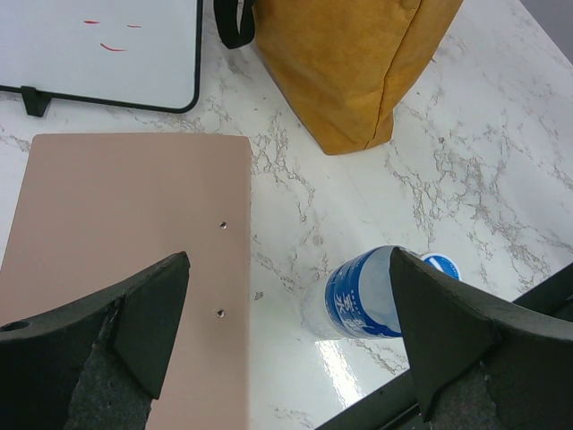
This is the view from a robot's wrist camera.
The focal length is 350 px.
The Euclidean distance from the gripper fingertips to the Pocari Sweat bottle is 0.106 m.
